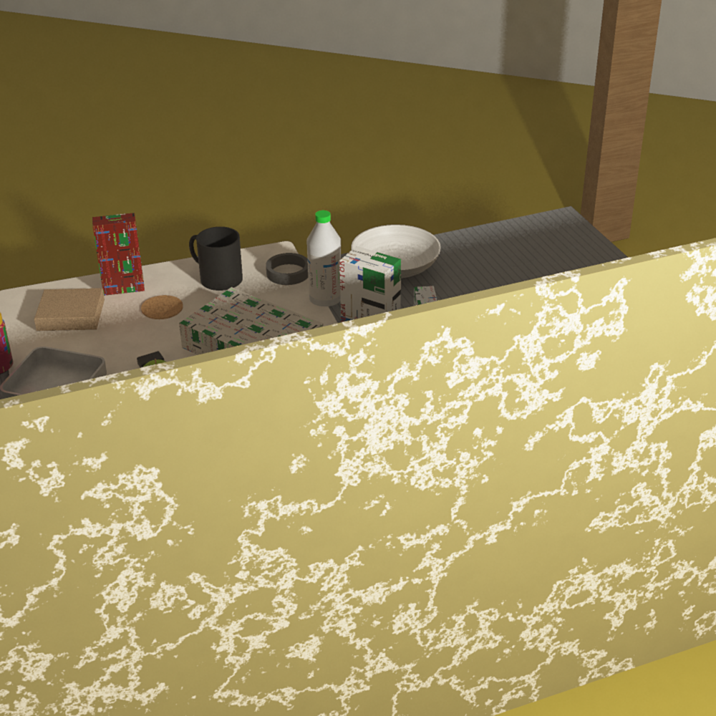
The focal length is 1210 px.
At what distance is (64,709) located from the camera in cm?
198.5

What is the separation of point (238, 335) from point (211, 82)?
3.02m

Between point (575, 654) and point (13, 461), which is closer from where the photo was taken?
point (13, 461)

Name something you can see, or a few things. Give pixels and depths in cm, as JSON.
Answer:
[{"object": "box", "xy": [118, 253], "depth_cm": 248.0}, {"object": "coaster", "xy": [162, 307], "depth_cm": 248.4}]

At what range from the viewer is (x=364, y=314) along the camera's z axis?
93.46 inches

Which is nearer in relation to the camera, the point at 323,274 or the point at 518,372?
the point at 518,372

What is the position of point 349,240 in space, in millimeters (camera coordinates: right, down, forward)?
(-27, -386, 4000)

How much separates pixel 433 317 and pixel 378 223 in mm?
2309

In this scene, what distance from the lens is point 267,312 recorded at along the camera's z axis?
2.36 metres

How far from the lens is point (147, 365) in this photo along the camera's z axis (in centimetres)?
223.4

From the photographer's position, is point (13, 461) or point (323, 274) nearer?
point (13, 461)

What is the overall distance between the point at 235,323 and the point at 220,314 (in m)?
0.04

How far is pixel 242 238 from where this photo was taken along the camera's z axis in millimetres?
4023

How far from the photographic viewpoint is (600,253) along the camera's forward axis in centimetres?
265.1

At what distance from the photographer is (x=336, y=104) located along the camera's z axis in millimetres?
4889

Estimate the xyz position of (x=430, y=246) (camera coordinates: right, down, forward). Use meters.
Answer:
(0.157, -0.241, 2.624)

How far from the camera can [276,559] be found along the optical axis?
197.5cm

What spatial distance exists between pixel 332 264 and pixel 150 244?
1.70 m
